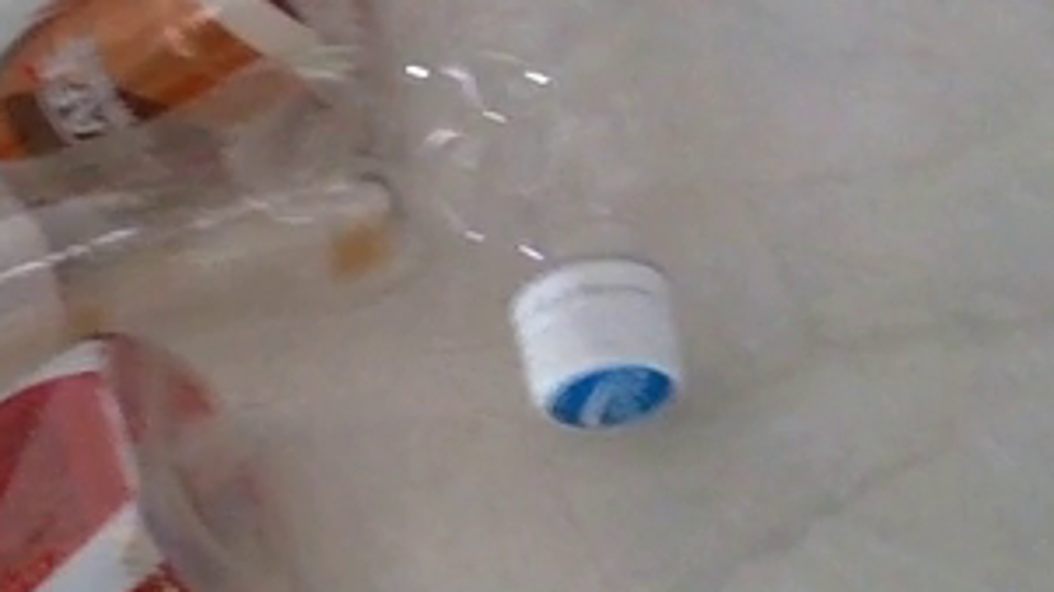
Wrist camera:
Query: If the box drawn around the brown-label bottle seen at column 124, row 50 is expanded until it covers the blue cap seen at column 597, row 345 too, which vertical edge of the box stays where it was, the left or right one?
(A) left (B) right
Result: A
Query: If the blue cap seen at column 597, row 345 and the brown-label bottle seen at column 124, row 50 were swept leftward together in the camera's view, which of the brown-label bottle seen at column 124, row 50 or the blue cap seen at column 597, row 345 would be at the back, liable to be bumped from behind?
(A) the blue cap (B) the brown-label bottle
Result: A
